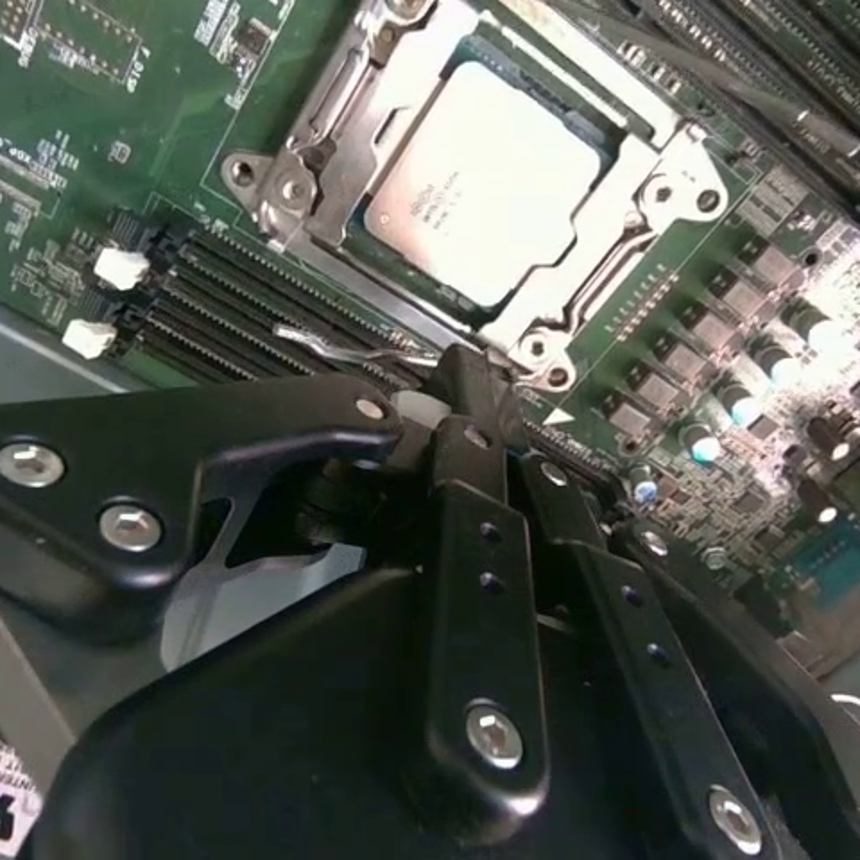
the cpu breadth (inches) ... 1.7
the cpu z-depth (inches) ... 6.3
